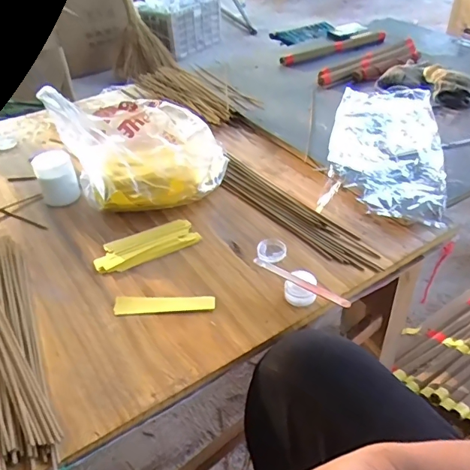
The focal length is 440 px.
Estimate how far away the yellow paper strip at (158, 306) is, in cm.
51.6
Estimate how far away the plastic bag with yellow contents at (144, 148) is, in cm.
70.2
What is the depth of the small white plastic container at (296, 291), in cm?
51.4
